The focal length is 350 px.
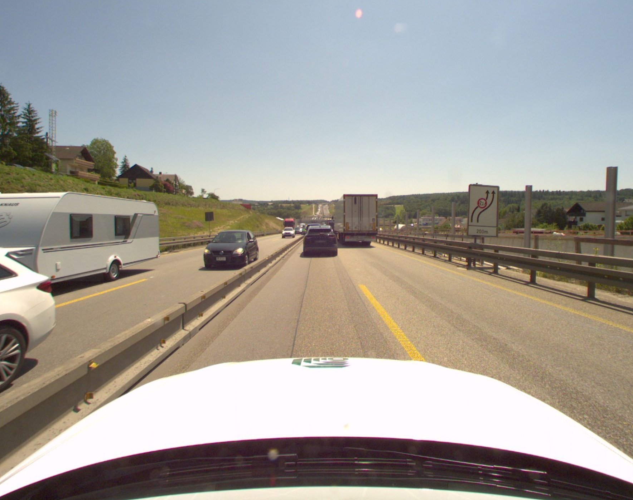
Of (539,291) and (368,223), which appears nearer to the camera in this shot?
(539,291)

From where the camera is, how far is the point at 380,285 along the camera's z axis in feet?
29.6

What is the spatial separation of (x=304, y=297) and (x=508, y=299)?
4.25 metres

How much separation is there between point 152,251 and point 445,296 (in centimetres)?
1029

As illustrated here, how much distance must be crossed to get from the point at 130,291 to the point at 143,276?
117 inches

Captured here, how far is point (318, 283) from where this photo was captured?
9.40m

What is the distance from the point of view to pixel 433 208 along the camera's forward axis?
3252cm

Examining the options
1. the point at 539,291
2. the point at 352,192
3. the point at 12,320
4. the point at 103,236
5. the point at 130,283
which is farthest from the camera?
the point at 352,192

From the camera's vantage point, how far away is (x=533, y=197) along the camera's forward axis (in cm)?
1751

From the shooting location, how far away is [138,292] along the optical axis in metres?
8.41

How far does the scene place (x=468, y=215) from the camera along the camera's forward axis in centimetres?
1348

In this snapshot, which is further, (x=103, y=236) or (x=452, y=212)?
(x=452, y=212)

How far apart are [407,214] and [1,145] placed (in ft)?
225

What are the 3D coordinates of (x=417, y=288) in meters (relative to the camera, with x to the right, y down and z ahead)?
(2.49, 0.92, 8.62)

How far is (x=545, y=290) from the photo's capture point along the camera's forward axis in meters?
8.29

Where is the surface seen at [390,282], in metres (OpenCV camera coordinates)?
(2.04, 0.87, 9.65)

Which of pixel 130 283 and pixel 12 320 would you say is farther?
pixel 130 283

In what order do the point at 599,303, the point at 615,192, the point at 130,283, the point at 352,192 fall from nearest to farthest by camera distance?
the point at 599,303 → the point at 130,283 → the point at 615,192 → the point at 352,192

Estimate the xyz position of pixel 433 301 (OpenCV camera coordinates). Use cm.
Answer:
(234, 100, 706)

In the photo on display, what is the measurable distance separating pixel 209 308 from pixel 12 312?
9.19 feet

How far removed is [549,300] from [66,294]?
832 cm

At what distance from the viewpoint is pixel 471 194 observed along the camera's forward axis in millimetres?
13395

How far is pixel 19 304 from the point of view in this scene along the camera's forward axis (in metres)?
3.52
